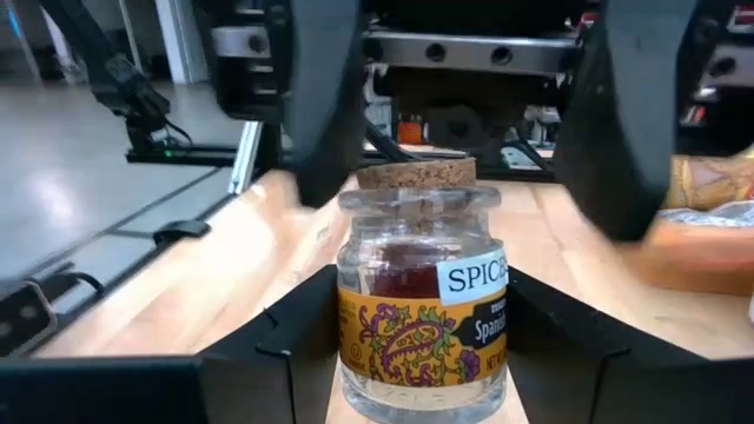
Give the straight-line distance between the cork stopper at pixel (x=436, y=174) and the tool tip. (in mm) 35
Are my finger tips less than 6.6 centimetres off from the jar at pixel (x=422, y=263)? yes
